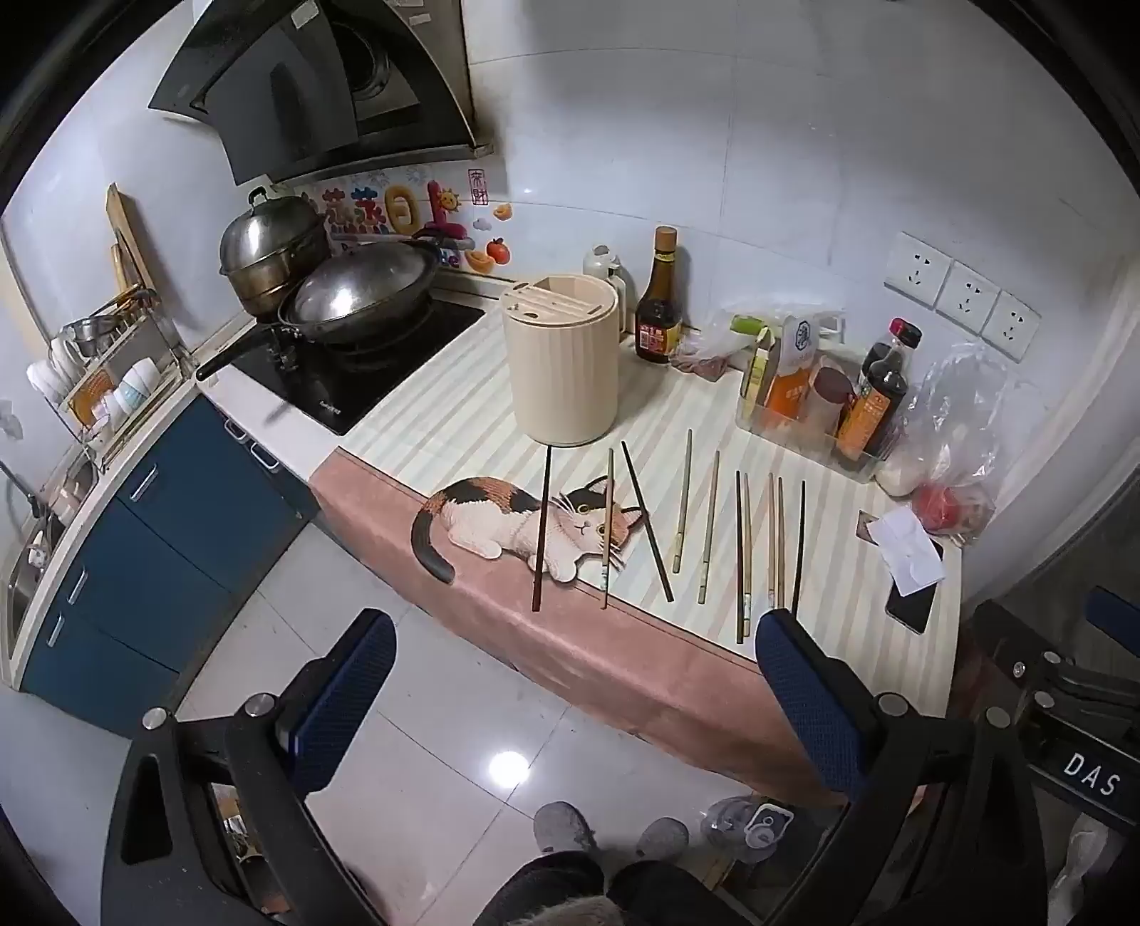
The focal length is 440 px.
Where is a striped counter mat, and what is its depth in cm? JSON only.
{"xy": [442, 421], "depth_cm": 67.7}
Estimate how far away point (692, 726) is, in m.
0.445
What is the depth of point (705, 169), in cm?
50.2
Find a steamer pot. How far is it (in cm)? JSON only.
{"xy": [268, 246], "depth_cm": 71.3}
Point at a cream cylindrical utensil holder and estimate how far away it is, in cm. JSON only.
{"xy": [563, 360], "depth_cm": 51.1}
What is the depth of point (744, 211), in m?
0.524
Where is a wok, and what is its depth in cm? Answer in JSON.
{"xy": [360, 293], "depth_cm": 67.6}
